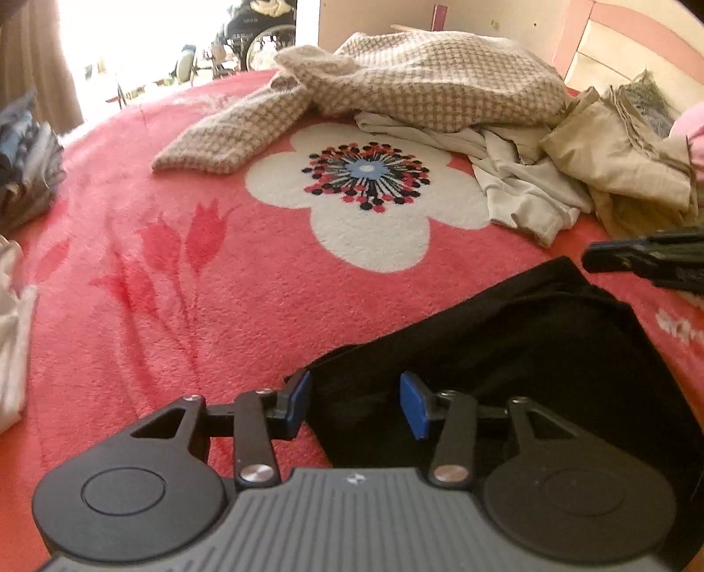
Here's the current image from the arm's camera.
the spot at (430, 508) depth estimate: 5 centimetres
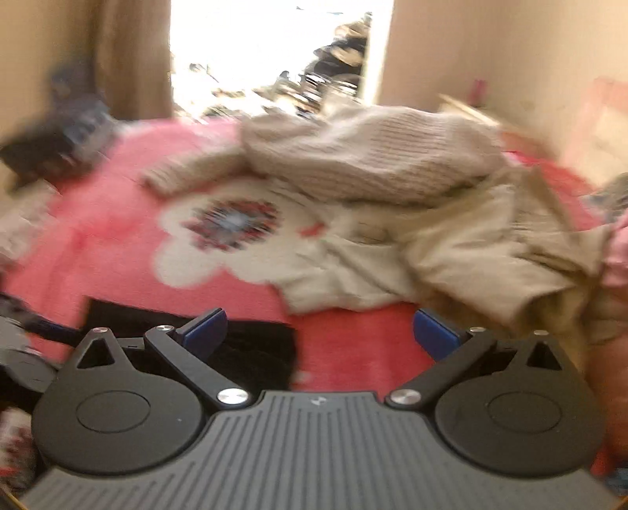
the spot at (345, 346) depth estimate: 26 centimetres
